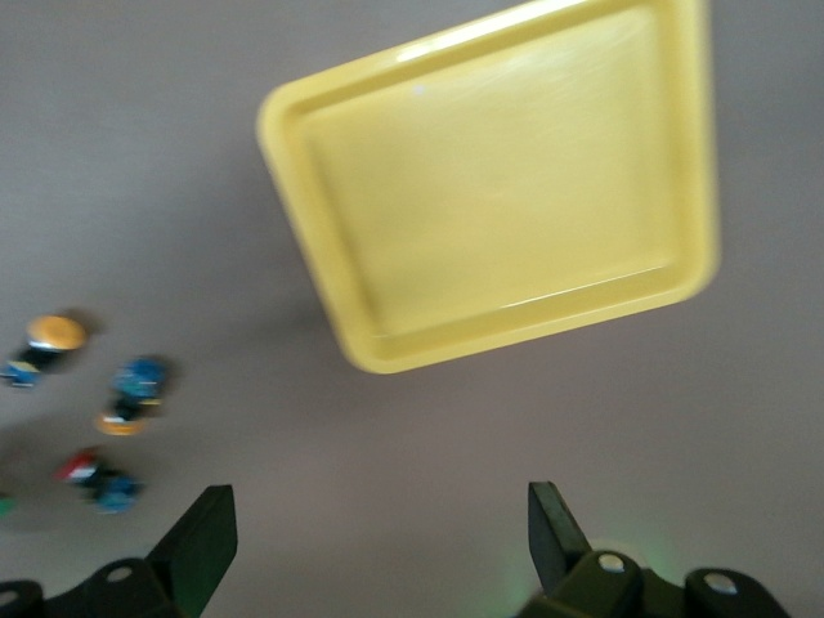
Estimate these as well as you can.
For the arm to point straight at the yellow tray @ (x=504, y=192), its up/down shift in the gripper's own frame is 13.0 centimetres up.
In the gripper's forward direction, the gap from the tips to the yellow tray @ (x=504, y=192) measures 28.0 centimetres.
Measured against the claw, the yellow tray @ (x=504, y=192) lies right.
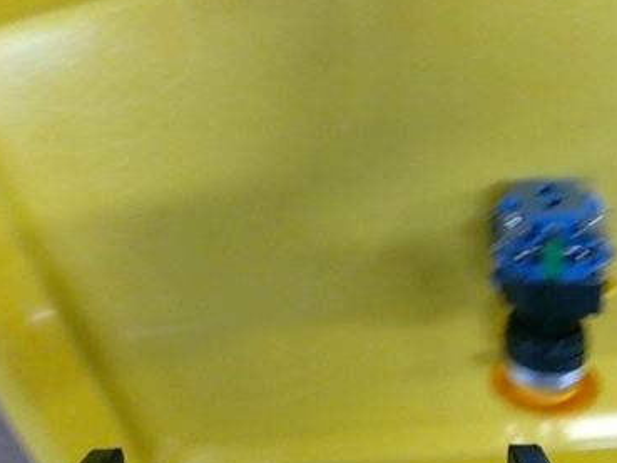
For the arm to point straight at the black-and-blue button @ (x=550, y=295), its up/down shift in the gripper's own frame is 3.2 centimetres up.
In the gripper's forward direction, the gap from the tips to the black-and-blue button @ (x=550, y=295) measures 4.4 centimetres.
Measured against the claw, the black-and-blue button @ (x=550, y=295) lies right.
